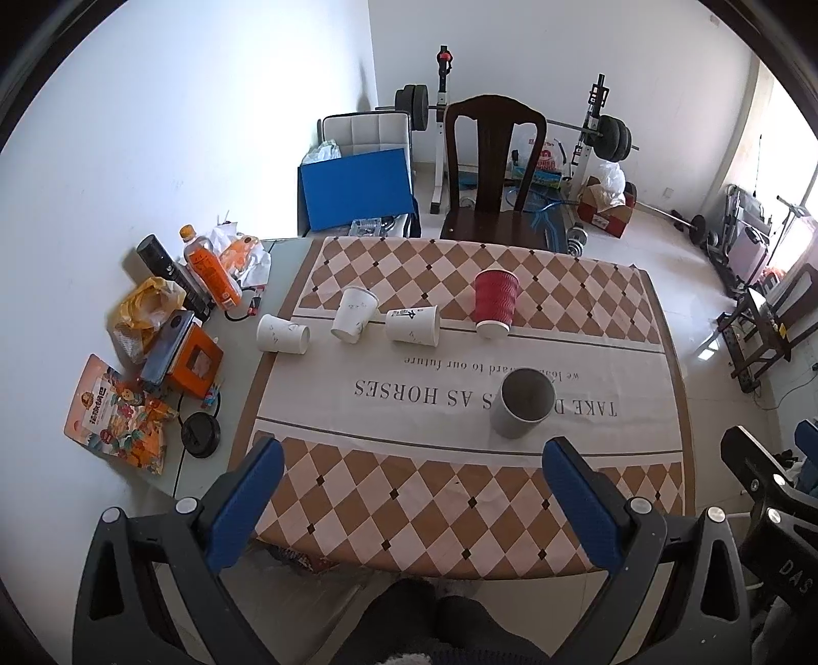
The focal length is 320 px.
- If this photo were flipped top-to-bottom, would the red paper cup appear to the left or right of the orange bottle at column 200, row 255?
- Right
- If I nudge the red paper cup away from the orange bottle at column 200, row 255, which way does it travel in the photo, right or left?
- Right
